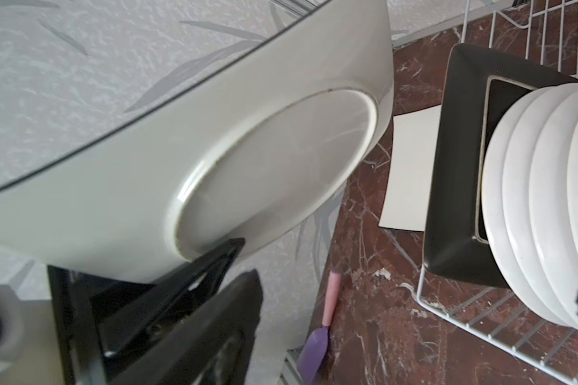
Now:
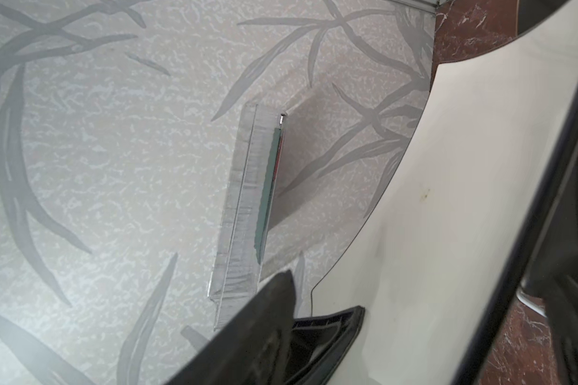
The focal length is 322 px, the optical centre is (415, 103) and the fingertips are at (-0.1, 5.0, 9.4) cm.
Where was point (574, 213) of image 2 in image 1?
[469, 212]
